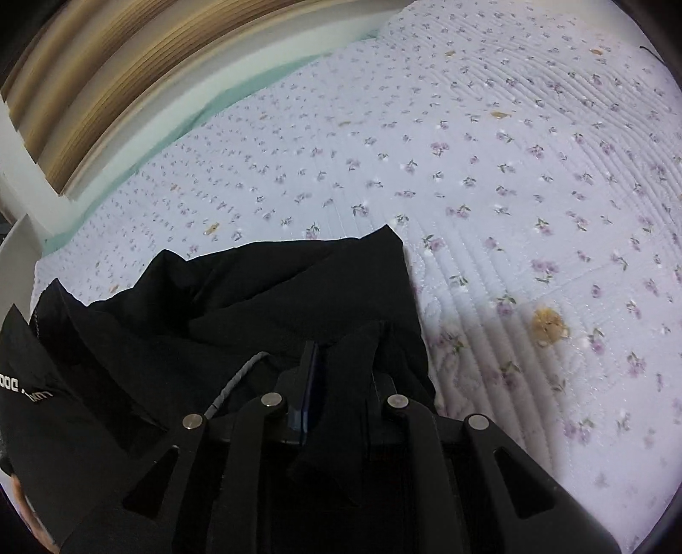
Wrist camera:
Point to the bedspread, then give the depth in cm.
512,171, 15.9 cm
